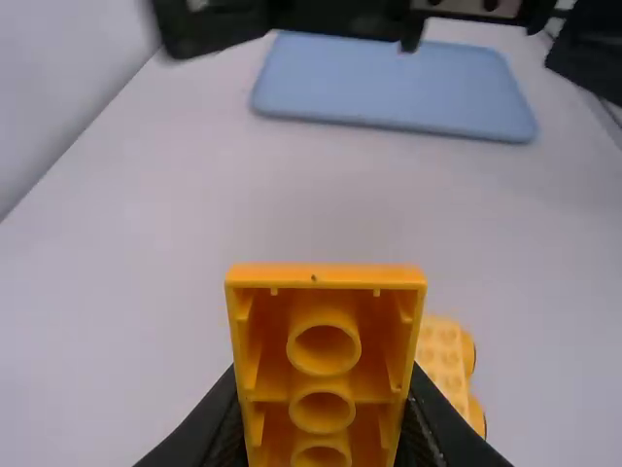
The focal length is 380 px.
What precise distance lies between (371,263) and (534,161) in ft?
0.882

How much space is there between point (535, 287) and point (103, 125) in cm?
49.8

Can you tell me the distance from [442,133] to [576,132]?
0.626ft

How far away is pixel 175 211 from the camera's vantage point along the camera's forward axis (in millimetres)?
366

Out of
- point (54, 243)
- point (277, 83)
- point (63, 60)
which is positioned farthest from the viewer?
point (277, 83)

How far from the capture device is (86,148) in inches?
16.59

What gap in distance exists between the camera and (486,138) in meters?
0.481

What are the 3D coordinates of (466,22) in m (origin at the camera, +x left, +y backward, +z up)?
(-0.292, -0.749, 0.427)

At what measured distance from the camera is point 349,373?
0.073 m

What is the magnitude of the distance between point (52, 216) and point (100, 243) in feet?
0.210

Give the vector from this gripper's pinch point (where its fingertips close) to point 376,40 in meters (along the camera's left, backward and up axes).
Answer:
(-0.022, -0.056, 0.113)

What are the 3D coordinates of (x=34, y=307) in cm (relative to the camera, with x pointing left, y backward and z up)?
(22.0, -29.0, -5.5)

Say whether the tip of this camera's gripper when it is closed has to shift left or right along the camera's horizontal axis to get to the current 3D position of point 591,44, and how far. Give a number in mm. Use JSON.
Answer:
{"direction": "right", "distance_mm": 93}

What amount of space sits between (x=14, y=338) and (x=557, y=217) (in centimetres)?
49.7

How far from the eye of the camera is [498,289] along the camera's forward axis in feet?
1.083

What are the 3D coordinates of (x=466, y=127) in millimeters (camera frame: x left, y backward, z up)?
(-188, -481, 139)

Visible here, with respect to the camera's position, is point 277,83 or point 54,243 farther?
point 277,83

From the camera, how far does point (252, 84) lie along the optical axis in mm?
536

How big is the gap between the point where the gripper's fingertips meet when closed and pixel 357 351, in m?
0.033

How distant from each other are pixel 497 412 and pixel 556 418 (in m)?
0.042

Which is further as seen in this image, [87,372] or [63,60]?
[63,60]

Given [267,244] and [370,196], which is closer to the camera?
[267,244]

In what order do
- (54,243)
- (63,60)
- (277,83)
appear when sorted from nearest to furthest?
(54,243), (63,60), (277,83)

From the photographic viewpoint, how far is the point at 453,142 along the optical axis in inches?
18.62

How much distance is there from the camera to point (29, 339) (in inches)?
10.79

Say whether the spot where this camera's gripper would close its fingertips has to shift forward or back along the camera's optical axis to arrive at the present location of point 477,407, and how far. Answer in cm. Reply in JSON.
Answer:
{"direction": "forward", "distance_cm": 13.3}

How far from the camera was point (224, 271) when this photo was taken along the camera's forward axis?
1.059 ft
